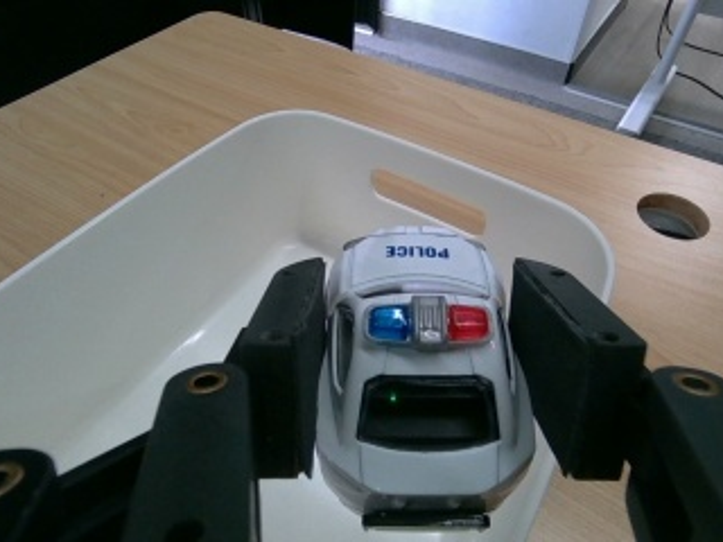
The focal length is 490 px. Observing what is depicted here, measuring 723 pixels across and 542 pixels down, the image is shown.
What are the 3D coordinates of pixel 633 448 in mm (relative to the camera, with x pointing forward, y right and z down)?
(70, 40, 26)

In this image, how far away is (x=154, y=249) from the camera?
0.244 meters

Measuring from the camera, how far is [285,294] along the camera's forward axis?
84mm

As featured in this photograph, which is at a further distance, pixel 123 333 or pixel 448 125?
pixel 448 125

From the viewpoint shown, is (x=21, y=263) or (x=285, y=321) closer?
(x=285, y=321)

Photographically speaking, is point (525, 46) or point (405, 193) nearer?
point (405, 193)

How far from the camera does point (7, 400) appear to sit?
0.208 m

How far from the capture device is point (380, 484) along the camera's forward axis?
0.230 feet

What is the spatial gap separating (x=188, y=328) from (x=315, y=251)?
9.2 cm

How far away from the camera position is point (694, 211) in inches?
14.02

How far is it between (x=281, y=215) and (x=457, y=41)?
1656mm

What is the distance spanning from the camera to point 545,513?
0.725ft

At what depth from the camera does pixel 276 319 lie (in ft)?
0.249

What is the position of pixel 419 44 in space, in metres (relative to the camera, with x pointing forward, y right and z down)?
(1.802, 0.214, -0.839)

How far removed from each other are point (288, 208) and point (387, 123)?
16.3cm

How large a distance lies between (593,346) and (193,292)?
24.4 centimetres

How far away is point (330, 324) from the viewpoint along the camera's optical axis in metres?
0.087

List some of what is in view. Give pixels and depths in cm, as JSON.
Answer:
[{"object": "toy police car", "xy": [419, 373], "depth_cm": 7.6}]
